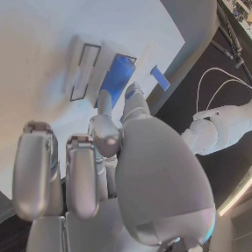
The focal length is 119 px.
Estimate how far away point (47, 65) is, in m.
0.08
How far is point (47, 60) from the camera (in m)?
0.08
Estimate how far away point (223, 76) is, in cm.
52.9
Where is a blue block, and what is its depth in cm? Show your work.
Position in the image: (118, 76)
Endpoints: (106, 75), (126, 85)
Size in the image = sqrt((126 - 106)**2 + (85 - 75)**2) = 22 px
Actual size ~ 2.4 cm
Distance from the camera = focal length * actual size / size in the image = 119 * 2.4 / 22 = 13.0 cm
